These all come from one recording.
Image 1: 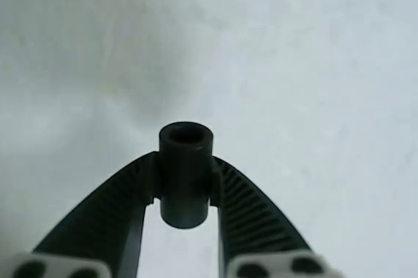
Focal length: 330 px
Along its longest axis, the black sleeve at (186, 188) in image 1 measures 4.1cm.
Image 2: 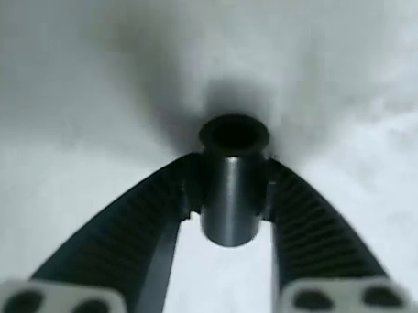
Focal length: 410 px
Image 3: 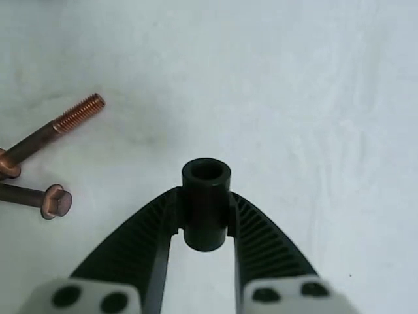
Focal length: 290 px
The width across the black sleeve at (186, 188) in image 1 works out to 2.1cm.
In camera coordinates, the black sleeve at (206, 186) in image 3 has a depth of 11.6cm.
